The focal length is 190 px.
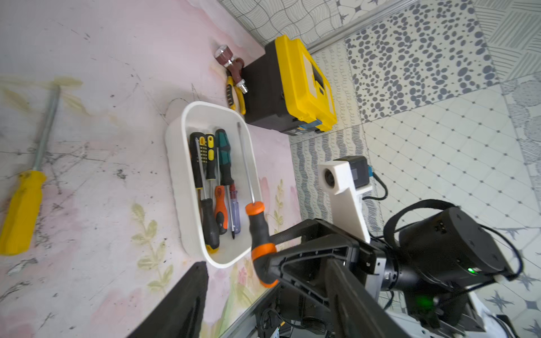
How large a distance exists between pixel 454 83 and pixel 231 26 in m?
0.67

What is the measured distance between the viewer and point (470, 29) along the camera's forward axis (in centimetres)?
54.3

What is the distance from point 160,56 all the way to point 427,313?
0.52m

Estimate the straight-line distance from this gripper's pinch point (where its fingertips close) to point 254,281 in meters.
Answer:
0.39

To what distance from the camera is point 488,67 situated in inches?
20.47

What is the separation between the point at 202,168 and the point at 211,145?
5.2 cm

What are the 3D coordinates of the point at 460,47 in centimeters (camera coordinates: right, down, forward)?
(56.7, -32.2, 55.3)

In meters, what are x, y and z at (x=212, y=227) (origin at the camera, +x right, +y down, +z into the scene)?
(-0.094, 0.100, 0.325)

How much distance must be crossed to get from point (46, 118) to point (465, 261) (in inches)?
17.03

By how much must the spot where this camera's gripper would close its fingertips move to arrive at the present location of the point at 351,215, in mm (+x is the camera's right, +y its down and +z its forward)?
(92, 1, 110)

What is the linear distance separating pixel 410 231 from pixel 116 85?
1.349ft

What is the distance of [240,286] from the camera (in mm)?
393

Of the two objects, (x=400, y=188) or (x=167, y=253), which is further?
(x=400, y=188)

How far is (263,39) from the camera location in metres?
0.71

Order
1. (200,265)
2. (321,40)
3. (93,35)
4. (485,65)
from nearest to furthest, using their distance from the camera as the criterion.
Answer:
(200,265) < (93,35) < (485,65) < (321,40)

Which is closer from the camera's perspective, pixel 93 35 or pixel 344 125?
pixel 93 35

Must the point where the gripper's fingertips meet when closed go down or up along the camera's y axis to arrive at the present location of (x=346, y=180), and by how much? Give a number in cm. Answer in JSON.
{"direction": "up", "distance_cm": 3.5}

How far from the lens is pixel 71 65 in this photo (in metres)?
0.22

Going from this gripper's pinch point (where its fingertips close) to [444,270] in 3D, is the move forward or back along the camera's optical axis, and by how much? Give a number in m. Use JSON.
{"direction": "forward", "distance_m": 0.088}

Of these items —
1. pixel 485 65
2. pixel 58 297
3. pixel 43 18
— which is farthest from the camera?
pixel 485 65

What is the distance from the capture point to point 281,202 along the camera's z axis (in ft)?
1.98

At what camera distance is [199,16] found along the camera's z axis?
1.426 ft

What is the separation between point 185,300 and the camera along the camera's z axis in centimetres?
7.2

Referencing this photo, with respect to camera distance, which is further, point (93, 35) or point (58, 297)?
point (93, 35)

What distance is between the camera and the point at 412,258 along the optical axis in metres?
0.20

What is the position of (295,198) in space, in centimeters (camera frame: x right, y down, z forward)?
(10.6, 11.9, 70.4)

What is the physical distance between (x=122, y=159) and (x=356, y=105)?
0.71 meters
